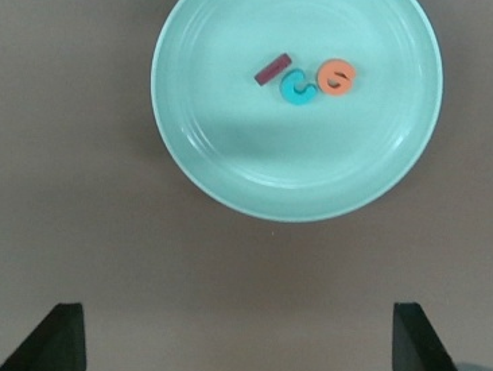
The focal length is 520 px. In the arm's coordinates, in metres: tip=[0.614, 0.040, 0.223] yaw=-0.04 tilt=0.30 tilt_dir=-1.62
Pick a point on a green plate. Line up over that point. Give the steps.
Green plate: pixel (279, 161)
Spot straight below the gripper: (259, 86)
Gap right in the image ~ 0.014 m
Gap up in the image ~ -0.057 m
Image right, in the arm's axes = (cos(yaw), sin(yaw)) = (cos(-0.04), sin(-0.04)) = (0.999, -0.040)
Image up, in the arm's axes = (-sin(yaw), cos(yaw)) = (0.040, 0.999)
Move = gap right * image right + gap up * image up = 0.014 * (0.999, -0.040) + (-0.057) * (0.040, 0.999) = (0.012, -0.058) m
Goal = tip + move = (0.614, 0.040) + (0.012, -0.058) = (0.626, -0.018) m
Length of the move = sqrt(0.012**2 + (-0.058)**2) = 0.059 m
Lined up to begin with (within 0.02 m)? 0.059 >= 0.02, so no
